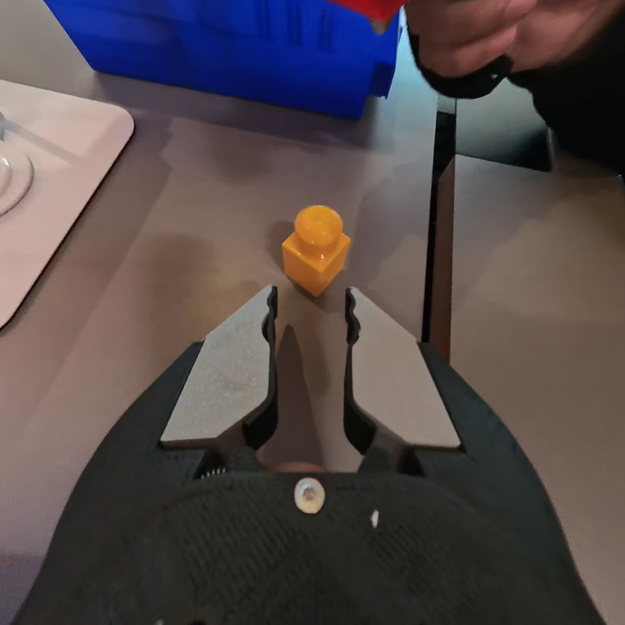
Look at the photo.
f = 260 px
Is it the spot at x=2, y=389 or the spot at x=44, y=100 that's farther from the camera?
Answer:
the spot at x=44, y=100
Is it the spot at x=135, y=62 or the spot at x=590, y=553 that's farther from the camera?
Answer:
the spot at x=135, y=62
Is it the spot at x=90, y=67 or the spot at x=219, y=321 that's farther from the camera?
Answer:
the spot at x=90, y=67
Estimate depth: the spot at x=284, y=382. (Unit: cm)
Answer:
Roughly 16.9 cm from the viewpoint.
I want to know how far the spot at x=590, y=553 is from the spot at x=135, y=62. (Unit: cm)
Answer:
Straight line: 49.3 cm.
